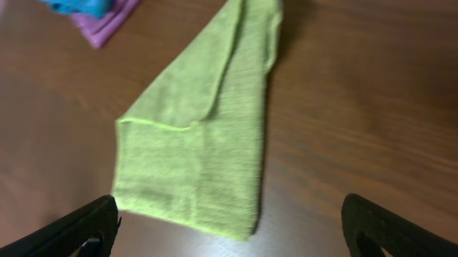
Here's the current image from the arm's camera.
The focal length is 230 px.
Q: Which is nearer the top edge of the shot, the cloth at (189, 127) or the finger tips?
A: The cloth at (189, 127) is closer to the top edge than the finger tips.
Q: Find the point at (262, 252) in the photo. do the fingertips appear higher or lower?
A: In the photo, the fingertips appear higher than the point at (262, 252).
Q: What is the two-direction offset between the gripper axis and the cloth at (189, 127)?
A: The gripper should go 5 centimetres to the left and 5 centimetres down.
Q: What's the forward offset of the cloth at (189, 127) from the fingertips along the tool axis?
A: Looks like 19 centimetres.
